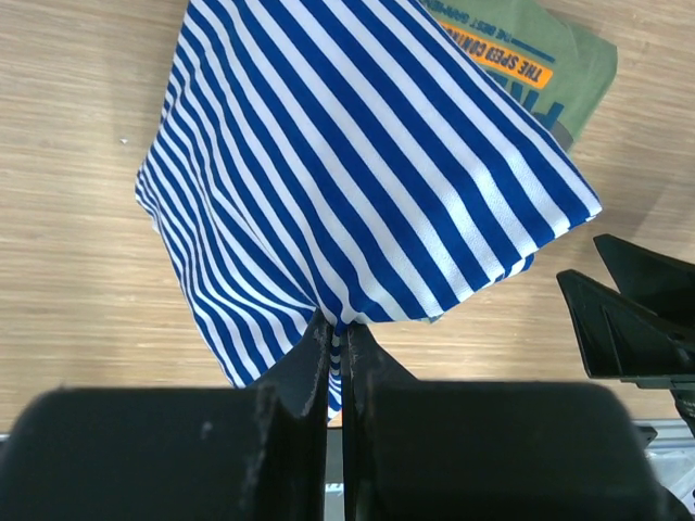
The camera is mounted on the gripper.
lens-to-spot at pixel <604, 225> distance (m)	0.372
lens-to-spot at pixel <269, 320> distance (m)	0.181
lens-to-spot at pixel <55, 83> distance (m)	0.244
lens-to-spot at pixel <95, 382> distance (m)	0.378
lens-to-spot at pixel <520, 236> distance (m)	0.128
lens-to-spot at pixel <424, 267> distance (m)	0.129
